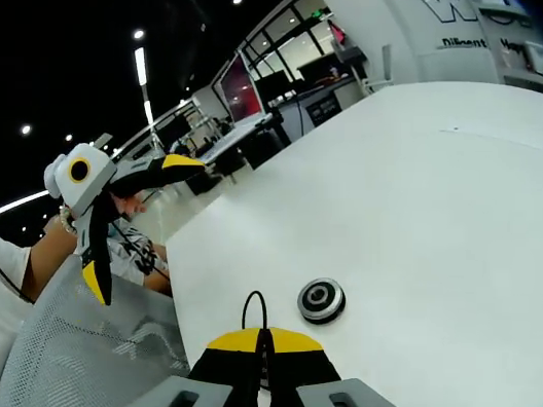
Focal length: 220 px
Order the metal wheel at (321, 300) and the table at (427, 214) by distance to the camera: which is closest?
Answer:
The metal wheel
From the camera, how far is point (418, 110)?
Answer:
0.409 m
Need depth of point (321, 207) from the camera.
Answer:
0.315 m
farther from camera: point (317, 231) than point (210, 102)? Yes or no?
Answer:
No
